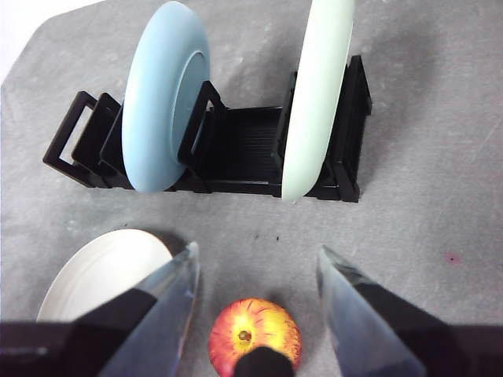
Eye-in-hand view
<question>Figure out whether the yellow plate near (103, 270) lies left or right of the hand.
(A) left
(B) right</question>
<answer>(A) left</answer>
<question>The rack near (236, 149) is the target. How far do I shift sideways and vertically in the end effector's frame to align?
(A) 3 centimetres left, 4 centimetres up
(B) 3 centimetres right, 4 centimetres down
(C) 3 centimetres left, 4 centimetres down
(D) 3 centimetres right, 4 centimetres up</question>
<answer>(C) 3 centimetres left, 4 centimetres down</answer>
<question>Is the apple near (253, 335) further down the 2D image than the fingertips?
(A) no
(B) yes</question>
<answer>(B) yes</answer>
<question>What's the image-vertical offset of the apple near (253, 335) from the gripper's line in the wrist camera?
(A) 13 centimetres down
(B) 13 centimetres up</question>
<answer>(A) 13 centimetres down</answer>
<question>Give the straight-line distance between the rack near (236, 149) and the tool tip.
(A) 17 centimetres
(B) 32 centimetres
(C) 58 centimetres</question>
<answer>(B) 32 centimetres</answer>
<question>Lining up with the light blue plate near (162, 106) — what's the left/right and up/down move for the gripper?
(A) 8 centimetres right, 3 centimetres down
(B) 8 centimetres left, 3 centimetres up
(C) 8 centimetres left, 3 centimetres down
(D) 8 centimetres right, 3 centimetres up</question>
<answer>(B) 8 centimetres left, 3 centimetres up</answer>
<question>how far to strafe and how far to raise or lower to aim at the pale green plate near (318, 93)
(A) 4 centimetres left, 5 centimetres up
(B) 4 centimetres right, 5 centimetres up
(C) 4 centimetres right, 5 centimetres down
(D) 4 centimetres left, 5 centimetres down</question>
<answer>(B) 4 centimetres right, 5 centimetres up</answer>
